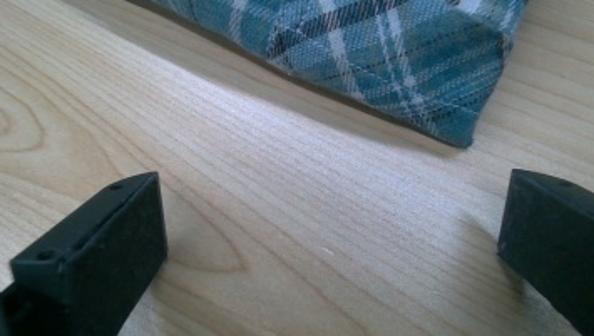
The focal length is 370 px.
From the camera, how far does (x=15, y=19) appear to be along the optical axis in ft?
0.457

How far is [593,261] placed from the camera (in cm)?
6.3

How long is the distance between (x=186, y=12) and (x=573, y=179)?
131 mm

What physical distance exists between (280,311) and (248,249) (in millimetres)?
18

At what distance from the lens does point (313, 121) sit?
0.386ft

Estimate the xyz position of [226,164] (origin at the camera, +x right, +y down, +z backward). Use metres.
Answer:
(-0.021, -0.001, -0.111)

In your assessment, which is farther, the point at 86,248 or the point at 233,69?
the point at 233,69

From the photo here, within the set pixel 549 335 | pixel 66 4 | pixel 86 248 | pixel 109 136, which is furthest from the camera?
pixel 66 4

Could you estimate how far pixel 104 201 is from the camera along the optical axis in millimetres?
69

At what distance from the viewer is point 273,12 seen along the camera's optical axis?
0.104 metres

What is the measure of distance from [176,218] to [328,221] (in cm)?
4.3

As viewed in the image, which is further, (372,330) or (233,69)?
(233,69)

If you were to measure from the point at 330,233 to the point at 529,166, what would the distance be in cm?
6.5

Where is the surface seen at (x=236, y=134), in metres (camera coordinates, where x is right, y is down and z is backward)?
(-0.019, -0.011, -0.116)

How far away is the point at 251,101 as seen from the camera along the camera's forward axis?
0.121m

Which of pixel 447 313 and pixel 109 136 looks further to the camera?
pixel 109 136

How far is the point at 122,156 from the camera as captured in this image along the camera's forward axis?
0.113 metres

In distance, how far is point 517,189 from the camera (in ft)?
0.259

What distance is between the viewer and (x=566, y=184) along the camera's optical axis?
75mm

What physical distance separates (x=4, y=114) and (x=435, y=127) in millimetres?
139

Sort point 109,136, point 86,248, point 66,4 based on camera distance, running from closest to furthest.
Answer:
point 86,248 → point 109,136 → point 66,4

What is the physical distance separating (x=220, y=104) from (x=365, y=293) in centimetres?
7.4

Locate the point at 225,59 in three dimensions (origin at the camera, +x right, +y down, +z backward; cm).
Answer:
(-2.6, -3.9, -12.9)
